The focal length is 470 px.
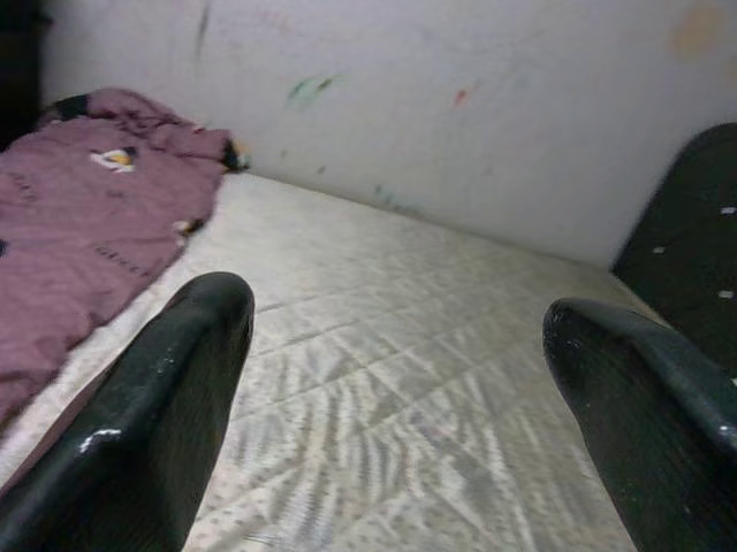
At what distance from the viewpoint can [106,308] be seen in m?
0.67

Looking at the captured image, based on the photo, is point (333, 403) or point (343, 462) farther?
point (333, 403)

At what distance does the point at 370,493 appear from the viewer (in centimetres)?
54.1

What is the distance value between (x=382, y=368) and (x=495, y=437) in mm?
200

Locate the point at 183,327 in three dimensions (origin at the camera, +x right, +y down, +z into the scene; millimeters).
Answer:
(-30, 8, 74)

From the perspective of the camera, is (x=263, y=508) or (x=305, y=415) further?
(x=305, y=415)

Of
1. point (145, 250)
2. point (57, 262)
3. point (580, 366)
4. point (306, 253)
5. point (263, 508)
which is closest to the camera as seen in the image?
point (580, 366)

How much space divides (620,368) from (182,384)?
68 mm

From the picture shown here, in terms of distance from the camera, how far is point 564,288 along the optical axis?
1335mm

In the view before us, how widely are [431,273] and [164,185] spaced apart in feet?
2.13

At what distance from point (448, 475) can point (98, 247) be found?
0.66m

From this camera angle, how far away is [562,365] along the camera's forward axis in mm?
96

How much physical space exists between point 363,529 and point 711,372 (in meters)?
0.51

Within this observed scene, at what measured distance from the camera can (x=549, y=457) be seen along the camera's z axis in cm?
68.8

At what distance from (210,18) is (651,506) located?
1.43m

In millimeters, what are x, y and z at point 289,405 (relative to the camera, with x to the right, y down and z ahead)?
(-111, 176, 626)

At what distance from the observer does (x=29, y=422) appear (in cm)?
49.6

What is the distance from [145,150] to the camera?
3.748ft

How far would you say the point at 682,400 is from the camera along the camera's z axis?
0.204 ft

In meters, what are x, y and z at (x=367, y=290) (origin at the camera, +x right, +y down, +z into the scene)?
(-0.009, 0.033, 0.972)

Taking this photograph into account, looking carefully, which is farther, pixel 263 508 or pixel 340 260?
pixel 340 260

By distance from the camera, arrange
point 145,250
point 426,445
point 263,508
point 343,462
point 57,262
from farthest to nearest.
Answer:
1. point 145,250
2. point 57,262
3. point 426,445
4. point 343,462
5. point 263,508

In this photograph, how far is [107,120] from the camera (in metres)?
1.21
